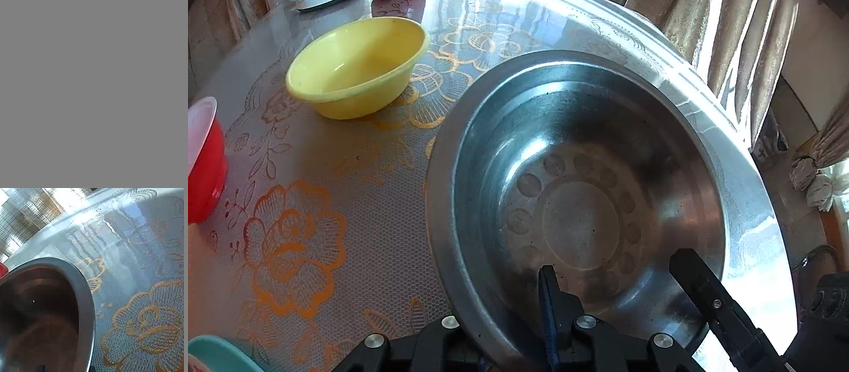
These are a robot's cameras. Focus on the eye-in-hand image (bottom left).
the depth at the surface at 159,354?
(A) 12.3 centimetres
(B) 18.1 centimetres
(A) 12.3 centimetres
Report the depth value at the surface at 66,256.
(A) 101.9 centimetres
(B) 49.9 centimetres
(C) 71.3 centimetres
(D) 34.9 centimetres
(D) 34.9 centimetres
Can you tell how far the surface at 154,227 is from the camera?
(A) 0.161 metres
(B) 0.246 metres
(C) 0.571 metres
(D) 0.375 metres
(B) 0.246 metres
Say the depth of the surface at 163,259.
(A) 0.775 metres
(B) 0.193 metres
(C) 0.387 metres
(B) 0.193 metres
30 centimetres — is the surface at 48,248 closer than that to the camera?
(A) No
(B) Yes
(A) No
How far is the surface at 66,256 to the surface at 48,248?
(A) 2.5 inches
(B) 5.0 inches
(B) 5.0 inches
